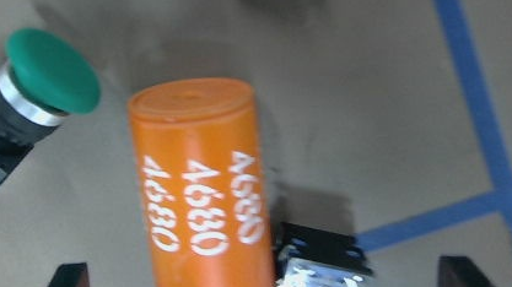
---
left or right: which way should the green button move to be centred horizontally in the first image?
right

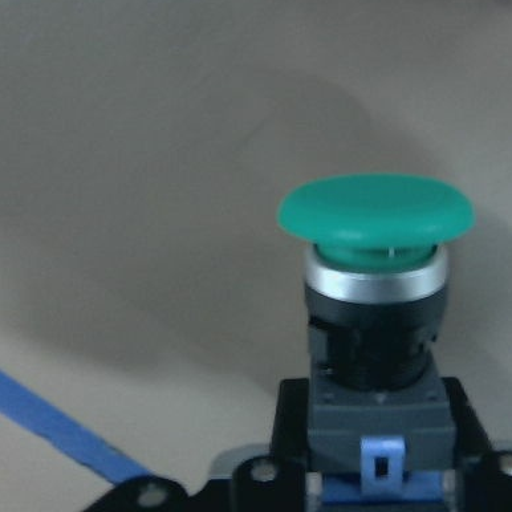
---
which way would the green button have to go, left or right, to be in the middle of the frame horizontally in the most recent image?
left

